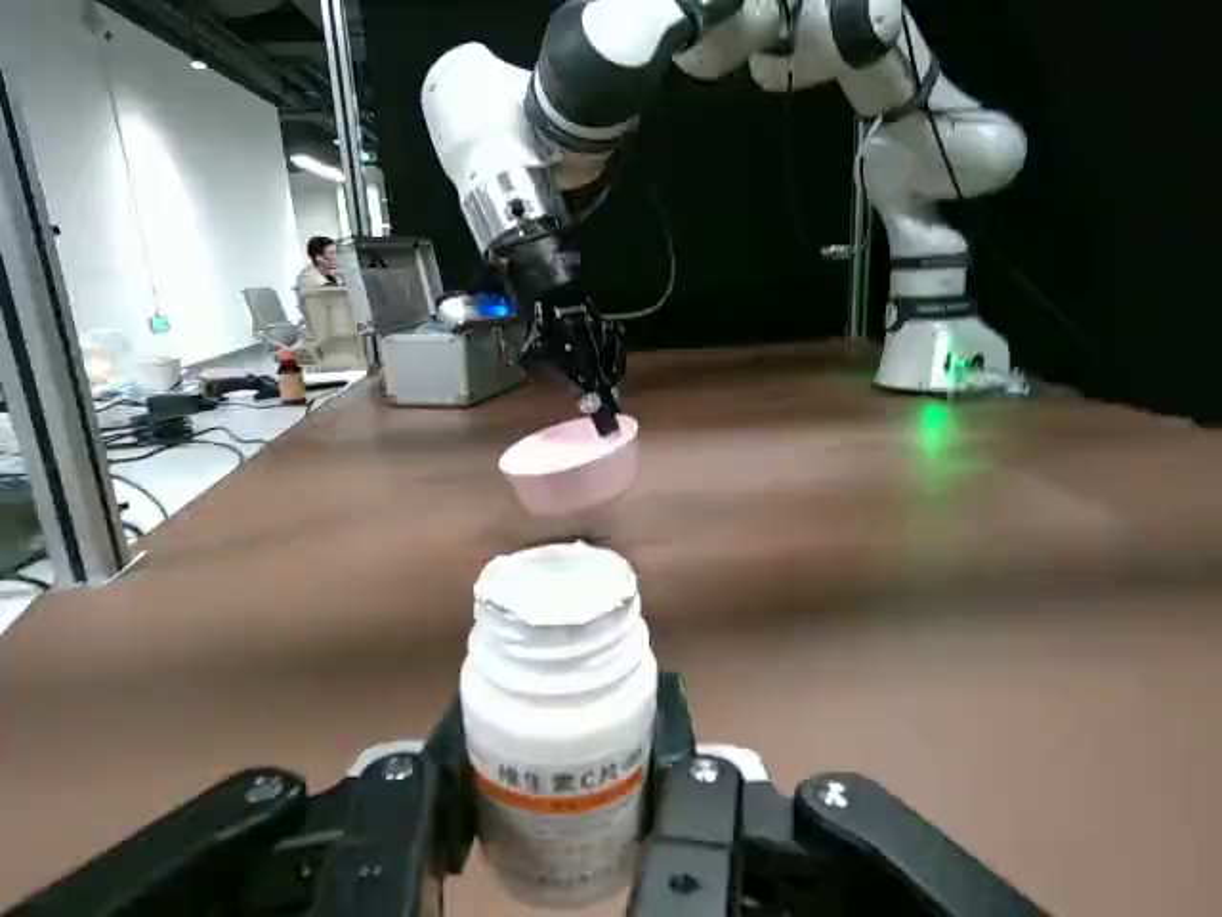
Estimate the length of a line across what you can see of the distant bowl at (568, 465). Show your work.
Actual span ~ 11.3 cm
Edge pixels: (511, 487), (636, 445)
Span in pixels = sqrt((636 - 511)**2 + (487 - 445)**2) = 132 px
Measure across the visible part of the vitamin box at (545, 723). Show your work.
Actual span ~ 3.1 cm
Edge pixels: (463, 723), (653, 723)
Span in pixels = 653 - 463 = 190 px
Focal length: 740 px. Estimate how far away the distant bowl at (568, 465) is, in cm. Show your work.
Distance from the camera = focal length * actual span / span in pixels = 740 * 11.3 / 132 = 63.3 cm
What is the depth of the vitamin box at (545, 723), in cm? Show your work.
Distance from the camera = focal length * actual span / span in pixels = 740 * 3.1 / 190 = 12.1 cm
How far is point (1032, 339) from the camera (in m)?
1.180
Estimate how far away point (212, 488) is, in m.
0.831
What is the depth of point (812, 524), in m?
0.618
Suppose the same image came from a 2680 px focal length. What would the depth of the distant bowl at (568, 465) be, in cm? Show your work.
Distance from the camera = focal length * actual span / span in pixels = 2680 * 11.3 / 132 = 229.4 cm
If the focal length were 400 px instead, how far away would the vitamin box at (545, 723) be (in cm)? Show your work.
Distance from the camera = focal length * actual span / span in pixels = 400 * 3.1 / 190 = 6.5 cm
